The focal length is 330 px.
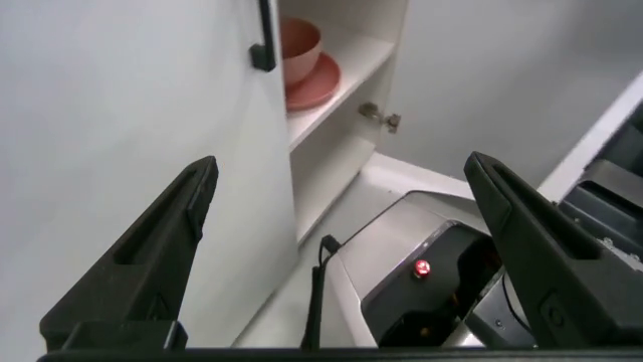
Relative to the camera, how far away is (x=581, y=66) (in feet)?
1.812

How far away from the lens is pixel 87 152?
0.638 ft

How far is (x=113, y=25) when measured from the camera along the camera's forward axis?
0.580ft

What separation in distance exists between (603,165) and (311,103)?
0.386m

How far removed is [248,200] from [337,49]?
1.260 ft

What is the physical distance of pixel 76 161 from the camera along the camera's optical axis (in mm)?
191

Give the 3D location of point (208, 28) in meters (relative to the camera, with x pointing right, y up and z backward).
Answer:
(-0.081, 0.114, -0.235)

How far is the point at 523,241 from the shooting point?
95 millimetres

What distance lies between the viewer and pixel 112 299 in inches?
2.73

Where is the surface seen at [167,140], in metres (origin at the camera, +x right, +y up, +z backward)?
(-0.115, 0.035, -0.244)

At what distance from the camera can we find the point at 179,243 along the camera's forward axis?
3.71 inches

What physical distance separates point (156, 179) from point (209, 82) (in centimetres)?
8.6

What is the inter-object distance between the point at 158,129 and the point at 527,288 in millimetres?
235

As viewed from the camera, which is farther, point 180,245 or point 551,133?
point 551,133

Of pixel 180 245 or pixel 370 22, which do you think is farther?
pixel 370 22

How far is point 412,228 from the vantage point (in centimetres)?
58.6

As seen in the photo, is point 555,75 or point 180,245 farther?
point 555,75
